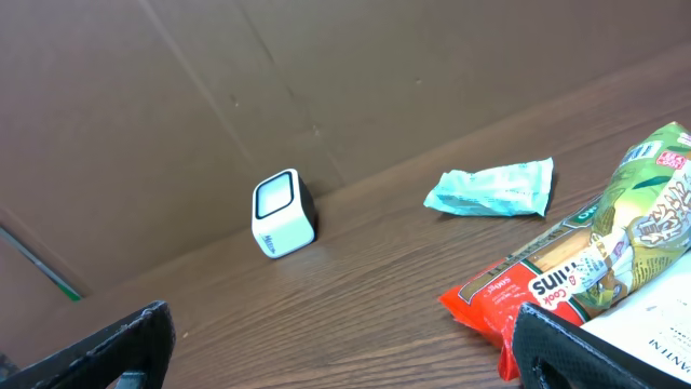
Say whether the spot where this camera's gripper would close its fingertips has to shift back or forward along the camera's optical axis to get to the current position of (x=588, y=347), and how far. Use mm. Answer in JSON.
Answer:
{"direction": "back", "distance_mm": 27}

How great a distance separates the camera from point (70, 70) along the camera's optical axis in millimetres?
626

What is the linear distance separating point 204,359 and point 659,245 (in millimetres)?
458

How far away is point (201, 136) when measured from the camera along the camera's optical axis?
2.170ft

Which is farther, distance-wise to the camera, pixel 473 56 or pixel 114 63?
pixel 114 63

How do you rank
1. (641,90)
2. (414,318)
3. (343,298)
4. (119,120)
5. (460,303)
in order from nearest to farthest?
(460,303), (414,318), (343,298), (641,90), (119,120)

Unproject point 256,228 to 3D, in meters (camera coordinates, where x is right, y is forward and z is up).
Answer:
(-0.133, 0.543, -0.055)

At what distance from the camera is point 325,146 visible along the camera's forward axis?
25.34 inches

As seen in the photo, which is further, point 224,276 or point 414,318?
point 224,276

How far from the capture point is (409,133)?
24.15 inches

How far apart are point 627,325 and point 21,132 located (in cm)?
97.7

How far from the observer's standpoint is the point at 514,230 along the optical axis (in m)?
0.35

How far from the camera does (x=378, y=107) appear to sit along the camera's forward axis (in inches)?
23.53

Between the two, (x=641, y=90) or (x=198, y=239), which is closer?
(x=641, y=90)

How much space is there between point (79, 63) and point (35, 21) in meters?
0.09

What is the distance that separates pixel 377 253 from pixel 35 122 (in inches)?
28.72

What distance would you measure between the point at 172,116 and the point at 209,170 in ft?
0.40

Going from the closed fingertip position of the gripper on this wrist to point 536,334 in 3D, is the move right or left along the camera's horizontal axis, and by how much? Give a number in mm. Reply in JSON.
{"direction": "right", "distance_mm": 47}

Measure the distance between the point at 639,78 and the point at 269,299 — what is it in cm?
59.1

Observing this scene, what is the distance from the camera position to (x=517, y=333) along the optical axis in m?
0.09

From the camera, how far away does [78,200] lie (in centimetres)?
77.0

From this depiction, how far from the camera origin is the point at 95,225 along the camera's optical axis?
0.80 m

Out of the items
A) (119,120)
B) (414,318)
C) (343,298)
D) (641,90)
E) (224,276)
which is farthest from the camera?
(119,120)

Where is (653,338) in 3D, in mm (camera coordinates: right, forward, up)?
(175, 195, -82)

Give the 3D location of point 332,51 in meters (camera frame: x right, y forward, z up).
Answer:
(-0.017, 0.562, 0.228)

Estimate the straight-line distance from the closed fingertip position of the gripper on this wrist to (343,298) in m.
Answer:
0.32

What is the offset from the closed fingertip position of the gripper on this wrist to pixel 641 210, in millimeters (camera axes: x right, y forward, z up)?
(175, 107, 25)
